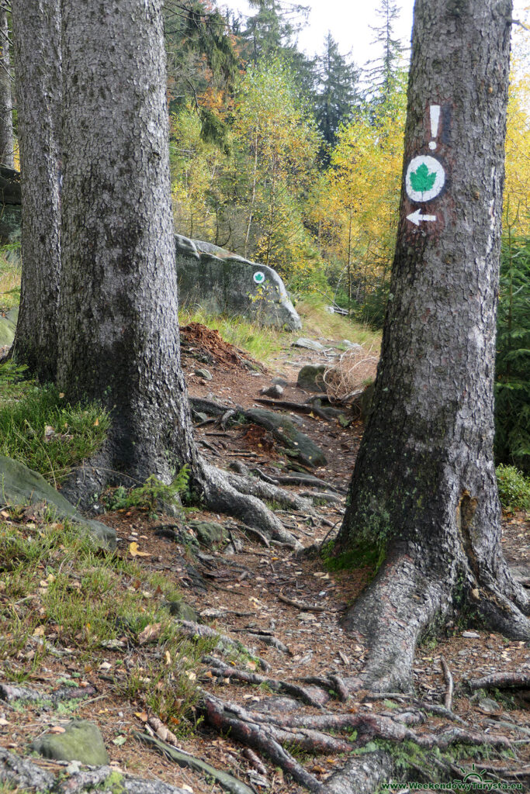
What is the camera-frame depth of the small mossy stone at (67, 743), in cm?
191.4
